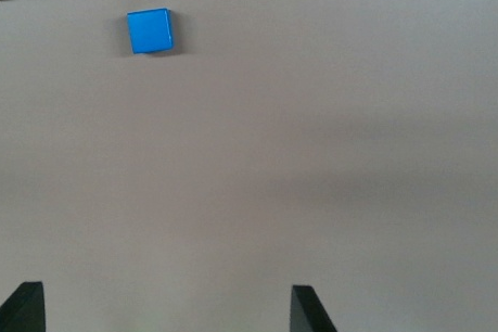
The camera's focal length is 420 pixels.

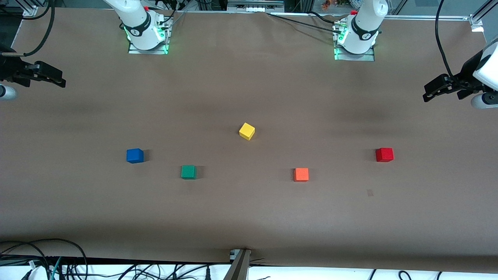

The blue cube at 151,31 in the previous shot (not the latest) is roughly 5.4cm across.
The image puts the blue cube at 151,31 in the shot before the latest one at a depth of 51.7cm.
